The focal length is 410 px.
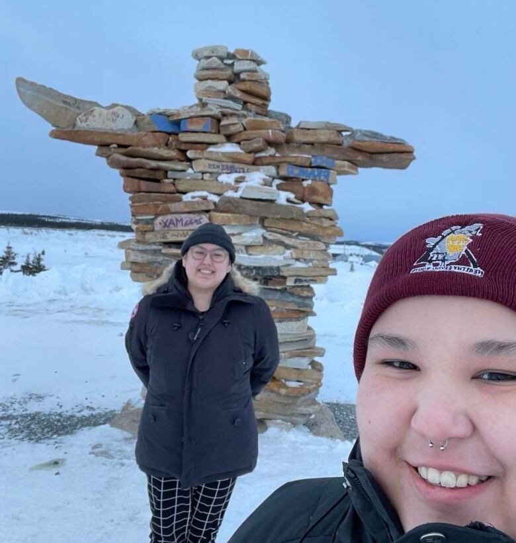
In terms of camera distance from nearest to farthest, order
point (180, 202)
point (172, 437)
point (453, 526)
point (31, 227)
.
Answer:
point (453, 526) → point (172, 437) → point (180, 202) → point (31, 227)

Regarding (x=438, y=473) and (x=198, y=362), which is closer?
(x=438, y=473)

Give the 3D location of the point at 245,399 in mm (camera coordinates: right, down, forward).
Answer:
(-67, 708, 2250)

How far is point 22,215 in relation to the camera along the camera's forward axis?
31.2m

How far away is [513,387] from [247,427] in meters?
1.67

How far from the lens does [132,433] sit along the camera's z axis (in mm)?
4164

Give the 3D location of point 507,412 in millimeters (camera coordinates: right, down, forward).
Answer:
(444, 251, 726)

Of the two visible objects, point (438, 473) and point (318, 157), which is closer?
point (438, 473)

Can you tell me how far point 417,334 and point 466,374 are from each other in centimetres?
11

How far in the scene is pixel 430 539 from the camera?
72 cm

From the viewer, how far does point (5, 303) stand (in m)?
9.54

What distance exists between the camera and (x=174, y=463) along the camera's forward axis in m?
2.06

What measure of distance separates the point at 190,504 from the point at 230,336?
95cm

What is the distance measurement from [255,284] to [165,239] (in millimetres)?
1902

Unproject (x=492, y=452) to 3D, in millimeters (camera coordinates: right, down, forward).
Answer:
(416, 320, 724)

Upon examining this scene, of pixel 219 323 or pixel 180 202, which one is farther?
pixel 180 202

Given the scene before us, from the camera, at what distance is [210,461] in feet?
6.78

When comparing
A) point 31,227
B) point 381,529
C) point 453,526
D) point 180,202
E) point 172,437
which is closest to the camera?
point 453,526

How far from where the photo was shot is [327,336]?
27.3ft

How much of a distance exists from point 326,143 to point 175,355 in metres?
3.09

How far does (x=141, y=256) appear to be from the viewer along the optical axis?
4.41 meters

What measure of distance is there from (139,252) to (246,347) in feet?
8.37

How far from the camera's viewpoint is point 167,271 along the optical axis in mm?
2479
